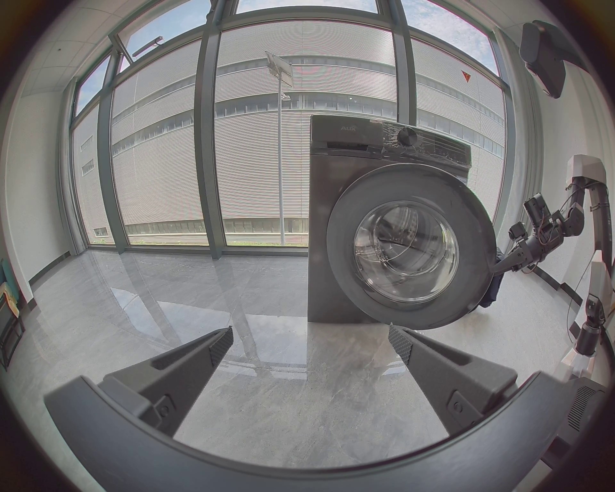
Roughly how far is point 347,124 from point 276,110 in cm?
90.8

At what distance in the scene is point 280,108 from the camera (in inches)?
38.15

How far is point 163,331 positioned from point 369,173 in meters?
1.135

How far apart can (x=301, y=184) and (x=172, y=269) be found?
1.267 meters

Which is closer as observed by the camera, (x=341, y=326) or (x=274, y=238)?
(x=341, y=326)

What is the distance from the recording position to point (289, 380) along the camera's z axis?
1.674 feet

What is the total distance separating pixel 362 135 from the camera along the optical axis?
417mm

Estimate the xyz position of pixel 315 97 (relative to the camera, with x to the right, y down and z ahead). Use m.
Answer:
(0.063, -1.046, 0.929)

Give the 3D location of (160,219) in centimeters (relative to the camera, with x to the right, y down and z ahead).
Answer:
(-147.0, -26.4, 133.5)

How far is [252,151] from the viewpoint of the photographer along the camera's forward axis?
111.6 centimetres

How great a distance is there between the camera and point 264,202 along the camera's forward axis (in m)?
1.286

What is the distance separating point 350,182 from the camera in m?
0.483

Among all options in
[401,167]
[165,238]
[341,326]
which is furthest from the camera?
[165,238]

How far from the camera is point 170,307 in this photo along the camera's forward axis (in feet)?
2.570

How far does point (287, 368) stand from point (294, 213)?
41.78 inches

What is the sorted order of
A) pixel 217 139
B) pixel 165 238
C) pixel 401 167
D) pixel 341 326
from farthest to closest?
pixel 165 238 → pixel 217 139 → pixel 341 326 → pixel 401 167

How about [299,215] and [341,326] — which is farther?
[299,215]

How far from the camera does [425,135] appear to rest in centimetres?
40.1

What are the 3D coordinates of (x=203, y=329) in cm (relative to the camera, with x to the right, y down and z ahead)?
(-50.5, 41.2, 68.5)

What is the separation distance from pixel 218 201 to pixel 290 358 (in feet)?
4.145

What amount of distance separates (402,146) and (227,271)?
1254 mm

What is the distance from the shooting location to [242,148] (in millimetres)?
1103

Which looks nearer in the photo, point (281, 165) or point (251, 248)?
point (281, 165)
